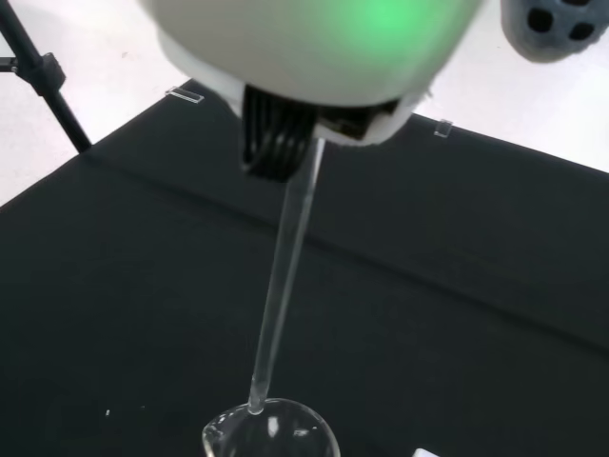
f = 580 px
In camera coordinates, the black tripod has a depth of 0.603 metres.
